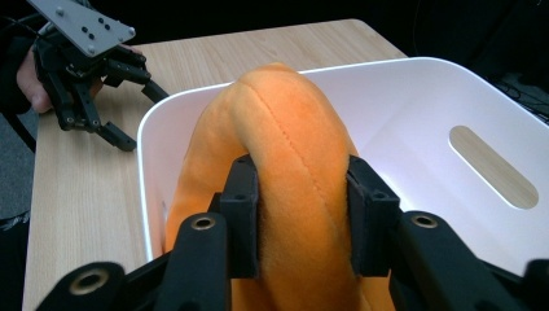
1. Could you work out the distance between the bin located at (416, 84) and pixel (293, 261)?
approx 23.1 cm
2. Which is the more faraway one, the plush located at (285, 130) or the bin located at (416, 84)?
The bin sits farther back.
3. From the plush located at (285, 130), how far is pixel (62, 200)?
29.8 cm or so.
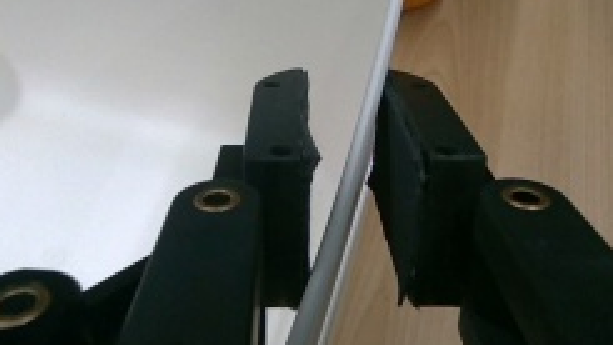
4. Could you work out the distance between pixel (163, 278) and pixel (38, 296)?
approx 1.4 cm
5. Which is the more faraway one, pixel (414, 338) or pixel (233, 198)?
Pixel (414, 338) sits farther back.
6. From pixel (414, 338), how far is pixel (511, 196)?
15.4 cm or so.
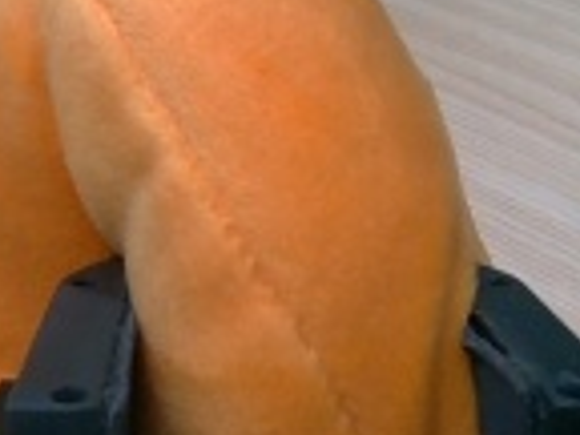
7. Could you work out the distance between pixel (324, 275) and pixel (493, 106)?
approx 22.1 cm
8. Which is the more faraway one, pixel (493, 106) or pixel (324, 275)?
Pixel (493, 106) sits farther back.
9. From pixel (497, 251), how far is pixel (195, 396)?
17.8 cm or so.
